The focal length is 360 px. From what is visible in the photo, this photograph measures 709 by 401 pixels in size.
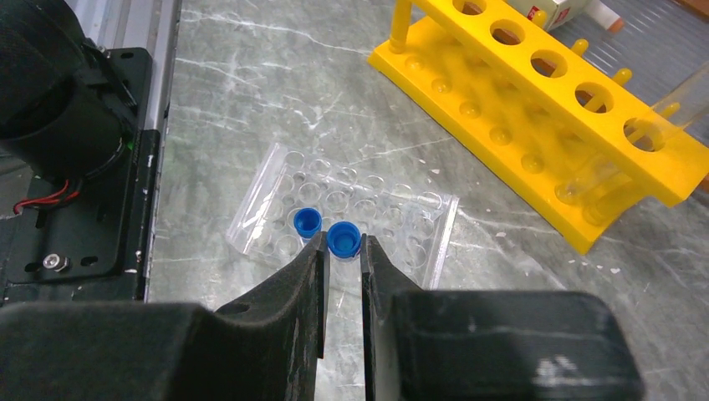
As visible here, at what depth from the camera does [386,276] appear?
97mm

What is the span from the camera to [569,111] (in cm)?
19.7

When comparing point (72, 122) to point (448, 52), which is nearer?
point (72, 122)

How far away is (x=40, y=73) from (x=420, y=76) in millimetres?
247

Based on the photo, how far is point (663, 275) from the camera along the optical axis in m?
0.254

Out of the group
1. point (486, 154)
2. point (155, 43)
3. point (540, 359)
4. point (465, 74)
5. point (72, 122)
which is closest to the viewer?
point (540, 359)

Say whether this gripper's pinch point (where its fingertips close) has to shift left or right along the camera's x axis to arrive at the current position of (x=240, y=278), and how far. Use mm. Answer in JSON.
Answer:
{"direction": "left", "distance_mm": 77}

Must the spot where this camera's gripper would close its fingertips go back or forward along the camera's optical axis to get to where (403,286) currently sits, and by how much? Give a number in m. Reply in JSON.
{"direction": "back", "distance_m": 0.060}

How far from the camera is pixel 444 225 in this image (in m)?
0.265

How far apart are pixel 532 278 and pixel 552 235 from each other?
0.124 feet

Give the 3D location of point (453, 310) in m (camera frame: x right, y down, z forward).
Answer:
(0.009, 0.011, 0.034)

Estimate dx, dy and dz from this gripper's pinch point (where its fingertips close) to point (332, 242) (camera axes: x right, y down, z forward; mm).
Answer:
(-5, -2, -15)

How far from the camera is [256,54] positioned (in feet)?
1.074

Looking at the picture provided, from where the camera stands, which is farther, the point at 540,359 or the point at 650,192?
the point at 650,192

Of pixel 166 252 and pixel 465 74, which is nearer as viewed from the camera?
pixel 166 252

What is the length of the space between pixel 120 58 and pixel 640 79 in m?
0.456

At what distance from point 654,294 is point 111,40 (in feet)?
1.600

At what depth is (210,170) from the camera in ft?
0.916

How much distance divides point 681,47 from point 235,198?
41.9 cm

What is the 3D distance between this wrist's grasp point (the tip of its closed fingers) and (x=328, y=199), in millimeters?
125

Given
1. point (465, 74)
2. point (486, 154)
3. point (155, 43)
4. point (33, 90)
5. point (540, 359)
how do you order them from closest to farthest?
point (540, 359) → point (33, 90) → point (486, 154) → point (465, 74) → point (155, 43)

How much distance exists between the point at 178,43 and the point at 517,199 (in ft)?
1.068

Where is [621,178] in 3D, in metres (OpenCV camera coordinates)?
(0.161, -0.013, 0.222)

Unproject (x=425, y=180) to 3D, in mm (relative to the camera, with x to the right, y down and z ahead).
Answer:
(50, -14, 279)

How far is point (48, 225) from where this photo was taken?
0.247 meters

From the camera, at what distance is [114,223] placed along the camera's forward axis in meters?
0.249

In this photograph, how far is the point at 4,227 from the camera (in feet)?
0.839
